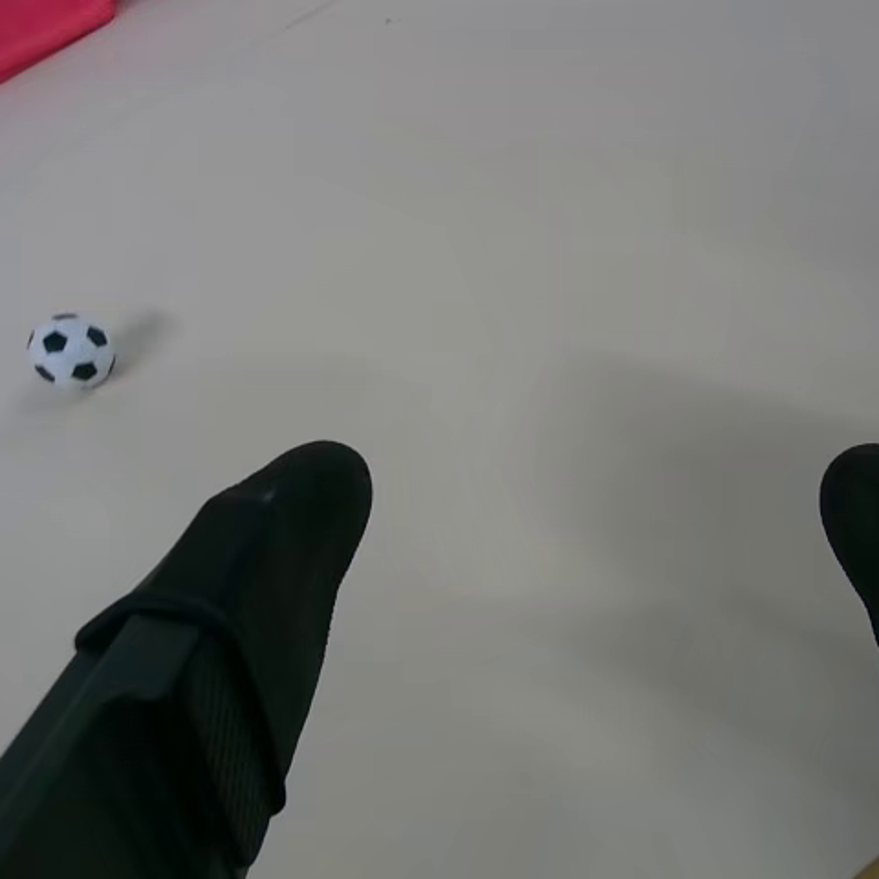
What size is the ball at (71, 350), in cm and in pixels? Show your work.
True span ≈ 2.4 cm
Edges: (53, 387), (87, 319)
Apparent span = √((87 - 53)² + (387 - 319)²) = 76 px
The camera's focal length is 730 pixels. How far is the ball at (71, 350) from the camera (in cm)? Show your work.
Depth = focal length · true span / apparent span = 730 · 2.4 / 76 = 23.1 cm
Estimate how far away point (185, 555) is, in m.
0.068
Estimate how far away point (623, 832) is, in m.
0.108
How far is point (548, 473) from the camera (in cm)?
15.5
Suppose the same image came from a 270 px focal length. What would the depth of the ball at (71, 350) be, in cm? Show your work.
Depth = focal length · true span / apparent span = 270 · 2.4 / 76 = 8.5 cm
